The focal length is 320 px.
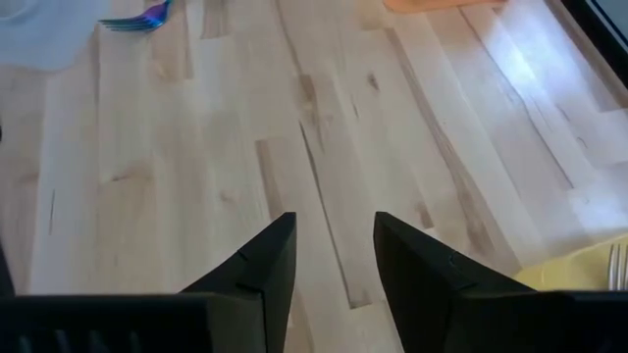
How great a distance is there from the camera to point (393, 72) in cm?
33.1

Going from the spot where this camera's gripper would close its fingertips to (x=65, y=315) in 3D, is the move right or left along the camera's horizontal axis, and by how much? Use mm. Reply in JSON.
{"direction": "left", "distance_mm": 38}

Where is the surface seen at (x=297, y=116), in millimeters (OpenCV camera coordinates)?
(-15, -56, 301)

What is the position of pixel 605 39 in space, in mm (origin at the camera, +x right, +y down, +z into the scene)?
(334, -155, 362)

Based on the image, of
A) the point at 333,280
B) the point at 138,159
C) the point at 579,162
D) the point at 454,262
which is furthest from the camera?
the point at 579,162

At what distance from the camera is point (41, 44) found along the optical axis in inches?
12.21

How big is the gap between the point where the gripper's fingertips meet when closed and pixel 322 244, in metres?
0.151

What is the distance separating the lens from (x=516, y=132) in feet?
1.024

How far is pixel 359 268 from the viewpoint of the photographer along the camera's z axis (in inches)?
9.86

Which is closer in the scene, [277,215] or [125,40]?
[277,215]

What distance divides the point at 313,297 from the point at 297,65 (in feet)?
0.726

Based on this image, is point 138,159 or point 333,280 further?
point 138,159

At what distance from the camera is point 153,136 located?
28.1 cm

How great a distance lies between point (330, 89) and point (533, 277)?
0.239m

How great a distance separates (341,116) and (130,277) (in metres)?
0.220

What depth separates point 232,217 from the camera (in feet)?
0.849

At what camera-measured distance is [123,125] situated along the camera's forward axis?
11.15 inches

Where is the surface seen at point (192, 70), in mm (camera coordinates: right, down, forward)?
(-118, -103, 312)

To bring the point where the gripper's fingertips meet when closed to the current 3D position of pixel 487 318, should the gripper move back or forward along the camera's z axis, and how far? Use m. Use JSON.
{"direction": "back", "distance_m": 0.058}

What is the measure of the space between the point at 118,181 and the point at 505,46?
41.9cm

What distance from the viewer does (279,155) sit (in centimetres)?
28.3

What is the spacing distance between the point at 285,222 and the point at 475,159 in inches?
10.14

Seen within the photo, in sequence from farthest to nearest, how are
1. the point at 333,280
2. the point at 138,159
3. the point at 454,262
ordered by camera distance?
the point at 138,159
the point at 333,280
the point at 454,262

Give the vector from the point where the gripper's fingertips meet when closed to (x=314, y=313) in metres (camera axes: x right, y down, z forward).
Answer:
(-0.010, 0.083, 0.126)

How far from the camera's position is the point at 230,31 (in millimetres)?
335

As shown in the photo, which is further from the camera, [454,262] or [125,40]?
[125,40]

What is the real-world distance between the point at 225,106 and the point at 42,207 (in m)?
0.166
